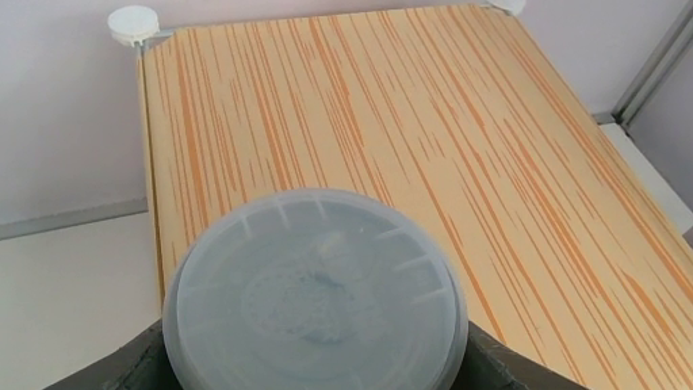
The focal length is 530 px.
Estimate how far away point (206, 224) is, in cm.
29.9
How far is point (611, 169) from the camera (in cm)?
34.2
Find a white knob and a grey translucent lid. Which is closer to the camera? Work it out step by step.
White knob: at (134, 25), depth: about 38.2 cm
Grey translucent lid: at (314, 314), depth: about 10.9 cm
Comparison: 10.9 < 38.2
Answer: grey translucent lid
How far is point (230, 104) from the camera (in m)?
0.35
